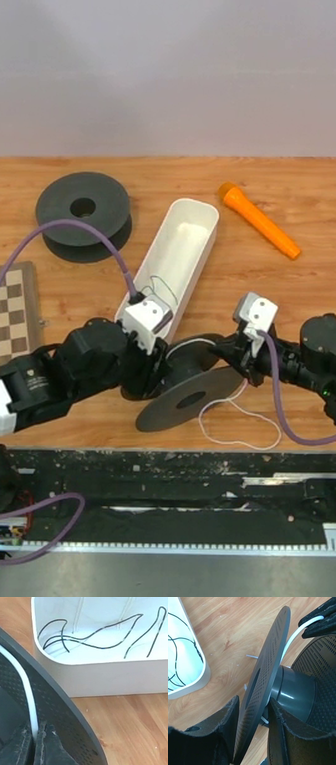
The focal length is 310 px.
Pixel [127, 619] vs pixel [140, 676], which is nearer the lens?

pixel [140, 676]

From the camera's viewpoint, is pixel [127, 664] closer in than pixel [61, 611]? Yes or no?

yes

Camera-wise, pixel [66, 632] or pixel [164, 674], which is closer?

pixel [164, 674]

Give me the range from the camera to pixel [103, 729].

about 0.336 metres

